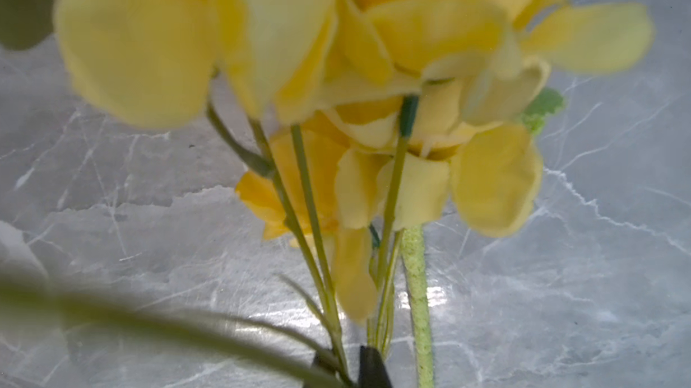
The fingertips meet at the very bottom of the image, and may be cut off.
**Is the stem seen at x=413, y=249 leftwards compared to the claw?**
no

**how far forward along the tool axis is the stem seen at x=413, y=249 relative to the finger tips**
roughly 5.8 cm

